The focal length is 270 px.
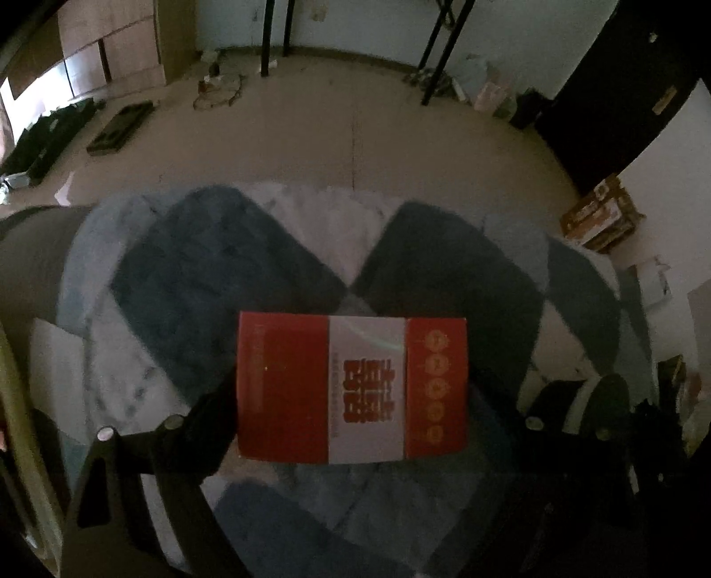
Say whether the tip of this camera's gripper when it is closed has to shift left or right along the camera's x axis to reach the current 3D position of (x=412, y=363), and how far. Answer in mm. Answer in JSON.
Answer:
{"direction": "right", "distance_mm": 22}

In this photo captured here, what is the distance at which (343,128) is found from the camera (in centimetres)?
93.6

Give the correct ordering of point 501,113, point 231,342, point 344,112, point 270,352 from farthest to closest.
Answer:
point 501,113
point 344,112
point 231,342
point 270,352

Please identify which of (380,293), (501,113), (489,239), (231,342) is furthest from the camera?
(501,113)

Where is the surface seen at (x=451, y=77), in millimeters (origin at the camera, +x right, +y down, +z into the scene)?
(632, -1404, 1255)

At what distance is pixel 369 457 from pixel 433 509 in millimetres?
68

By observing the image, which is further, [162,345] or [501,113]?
[501,113]

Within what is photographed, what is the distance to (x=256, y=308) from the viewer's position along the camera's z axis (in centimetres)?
12.6

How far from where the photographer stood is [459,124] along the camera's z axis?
116.4 cm

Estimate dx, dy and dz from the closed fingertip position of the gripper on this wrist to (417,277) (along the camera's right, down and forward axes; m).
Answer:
(0.035, -0.045, 0.018)

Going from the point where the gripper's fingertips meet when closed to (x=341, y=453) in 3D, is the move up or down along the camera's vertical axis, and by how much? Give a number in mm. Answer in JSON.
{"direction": "down", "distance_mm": 22}

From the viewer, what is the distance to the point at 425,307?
144 mm

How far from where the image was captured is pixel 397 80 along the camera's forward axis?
3.989 ft

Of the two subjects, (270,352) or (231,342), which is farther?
(231,342)

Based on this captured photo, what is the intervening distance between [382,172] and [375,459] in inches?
37.64

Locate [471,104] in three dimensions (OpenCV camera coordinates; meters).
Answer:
(0.743, -1.197, 1.290)

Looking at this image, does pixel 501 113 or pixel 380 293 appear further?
pixel 501 113

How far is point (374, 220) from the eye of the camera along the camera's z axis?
15.5 centimetres

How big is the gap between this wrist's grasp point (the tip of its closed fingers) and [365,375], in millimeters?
37

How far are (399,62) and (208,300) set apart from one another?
1865 millimetres

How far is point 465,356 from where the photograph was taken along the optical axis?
0.10 meters

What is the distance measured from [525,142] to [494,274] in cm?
185.2

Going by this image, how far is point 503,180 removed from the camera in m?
1.07

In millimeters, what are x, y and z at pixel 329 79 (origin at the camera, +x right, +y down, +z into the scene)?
(-124, -1096, 1069)

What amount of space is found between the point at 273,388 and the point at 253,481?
0.06m

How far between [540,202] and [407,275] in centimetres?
141.8

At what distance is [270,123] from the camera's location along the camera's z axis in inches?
33.99
